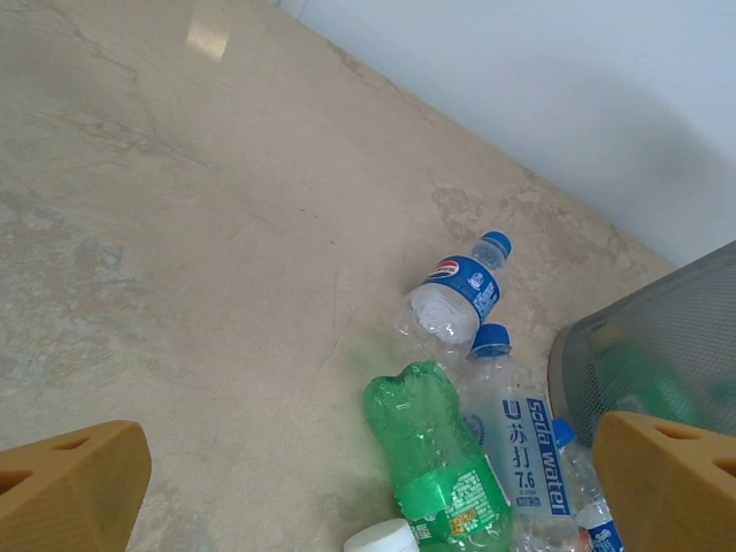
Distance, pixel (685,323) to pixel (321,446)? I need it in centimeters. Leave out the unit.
28.4
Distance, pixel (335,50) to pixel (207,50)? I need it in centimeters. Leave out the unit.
15.4
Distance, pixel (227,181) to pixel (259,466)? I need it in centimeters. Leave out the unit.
20.4
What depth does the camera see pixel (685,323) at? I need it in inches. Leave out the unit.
13.2
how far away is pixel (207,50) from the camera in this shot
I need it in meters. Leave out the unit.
0.394
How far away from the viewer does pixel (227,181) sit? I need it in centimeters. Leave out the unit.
34.0
